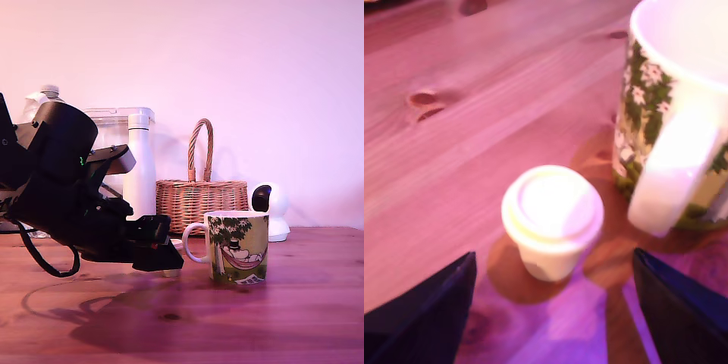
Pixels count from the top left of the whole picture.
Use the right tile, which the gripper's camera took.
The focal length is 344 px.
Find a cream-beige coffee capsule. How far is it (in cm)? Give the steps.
Position in the image: (552, 216)
Edges: (506, 190), (587, 247)
Span in pixels = √((587 - 506)² + (247 - 190)²) = 99 px
True span ≈ 3.5 cm
Distance from the camera = focal length × true span / span in pixels = 344 × 3.5 / 99 = 12.2 cm
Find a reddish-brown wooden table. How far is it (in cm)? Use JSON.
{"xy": [408, 167], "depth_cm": 18.5}
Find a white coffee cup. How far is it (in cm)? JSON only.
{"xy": [704, 114], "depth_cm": 11.0}
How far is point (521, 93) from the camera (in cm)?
22.8
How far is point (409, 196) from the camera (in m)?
0.173
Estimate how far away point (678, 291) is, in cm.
9.5
